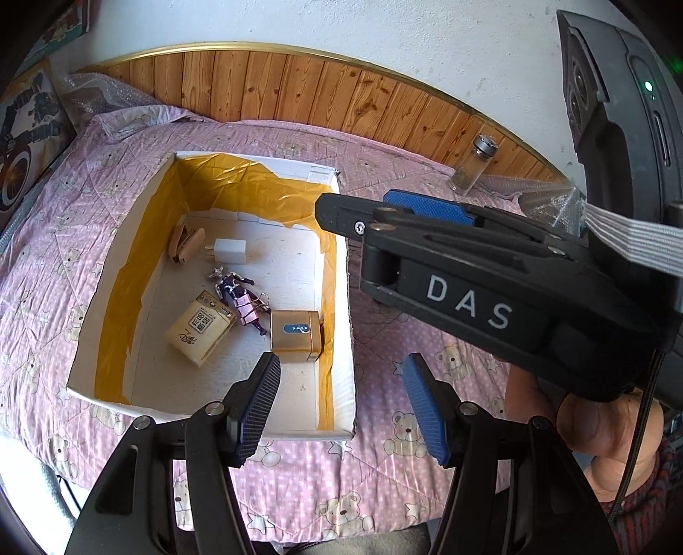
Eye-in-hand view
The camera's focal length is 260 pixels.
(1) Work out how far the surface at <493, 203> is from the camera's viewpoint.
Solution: 71 centimetres.
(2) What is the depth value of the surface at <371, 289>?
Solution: 7 centimetres.
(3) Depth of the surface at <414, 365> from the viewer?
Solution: 11 centimetres.
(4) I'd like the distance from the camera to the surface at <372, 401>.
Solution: 29 centimetres.
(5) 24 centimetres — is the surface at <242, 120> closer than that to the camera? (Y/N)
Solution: N.
